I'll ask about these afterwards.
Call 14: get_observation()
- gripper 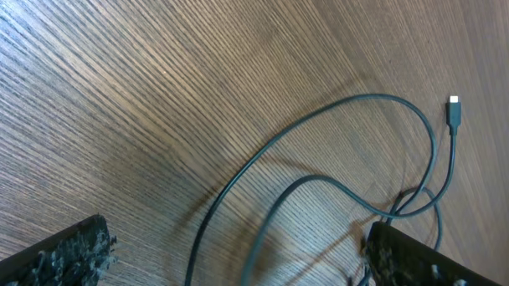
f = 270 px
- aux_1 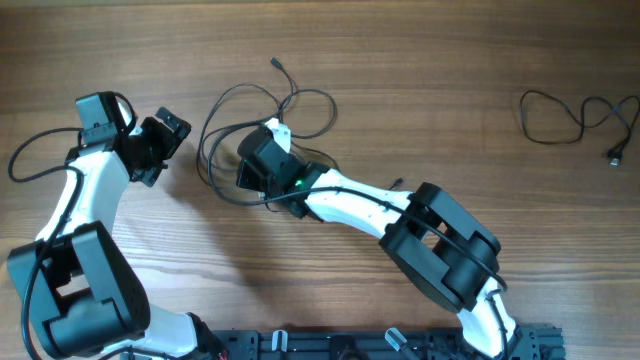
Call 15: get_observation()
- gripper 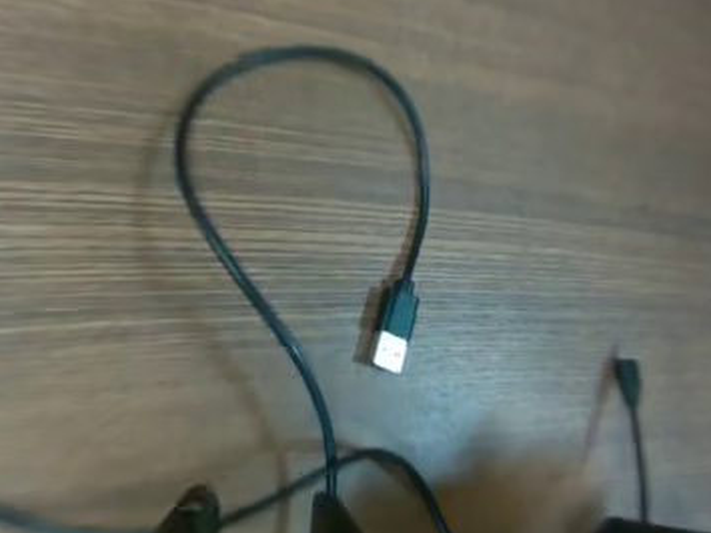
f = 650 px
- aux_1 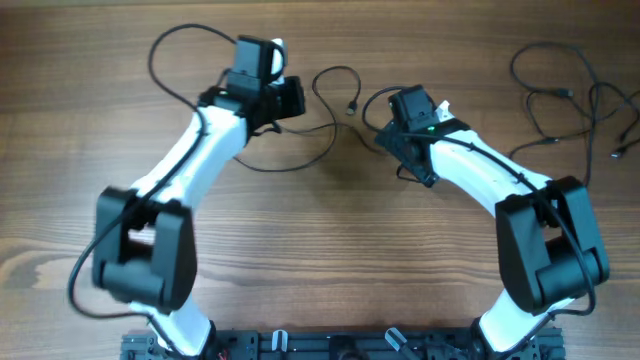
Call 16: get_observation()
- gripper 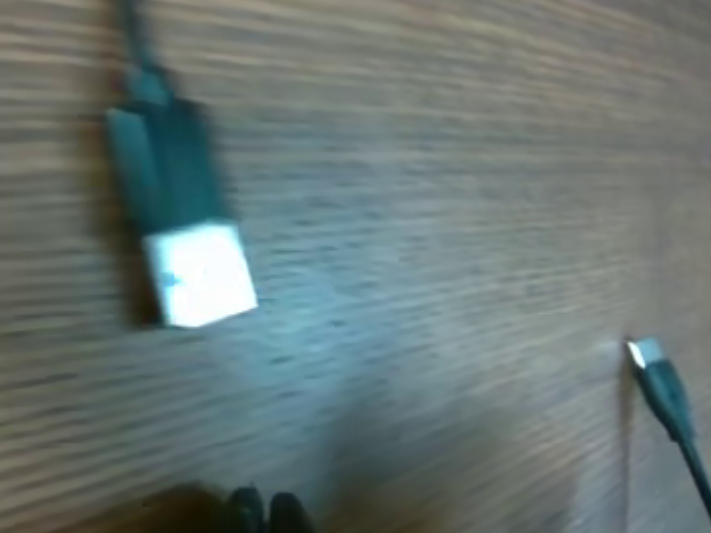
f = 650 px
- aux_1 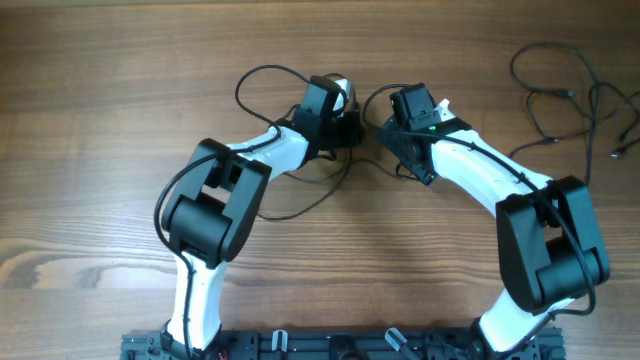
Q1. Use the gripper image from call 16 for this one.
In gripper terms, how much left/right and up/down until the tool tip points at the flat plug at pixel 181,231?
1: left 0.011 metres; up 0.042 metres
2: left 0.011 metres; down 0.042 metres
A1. 1

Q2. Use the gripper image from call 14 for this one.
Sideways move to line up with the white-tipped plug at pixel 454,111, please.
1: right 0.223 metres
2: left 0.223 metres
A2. 1

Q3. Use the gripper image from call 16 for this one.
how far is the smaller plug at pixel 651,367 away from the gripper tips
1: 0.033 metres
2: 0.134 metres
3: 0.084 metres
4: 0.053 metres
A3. 2

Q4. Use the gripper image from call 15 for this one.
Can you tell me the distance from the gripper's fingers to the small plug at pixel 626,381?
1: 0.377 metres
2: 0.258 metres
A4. 2

